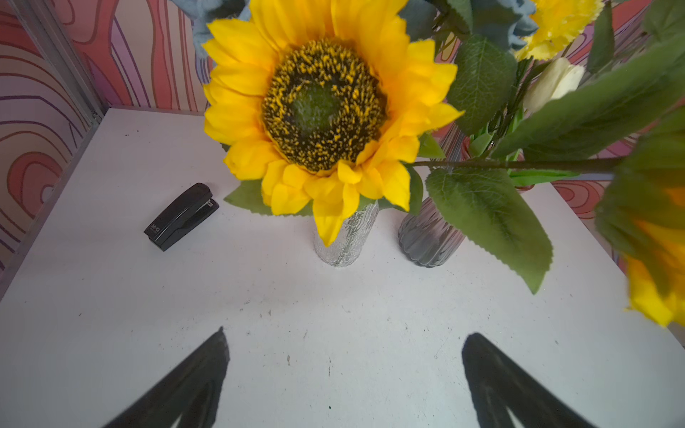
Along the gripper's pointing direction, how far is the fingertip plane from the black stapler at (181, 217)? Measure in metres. 0.247
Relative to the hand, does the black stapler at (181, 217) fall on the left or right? left
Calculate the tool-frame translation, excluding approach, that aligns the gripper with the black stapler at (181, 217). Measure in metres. left: 0.238 and down: 0.079
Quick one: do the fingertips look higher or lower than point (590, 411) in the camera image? higher
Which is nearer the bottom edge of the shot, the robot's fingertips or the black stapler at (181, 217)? the robot's fingertips
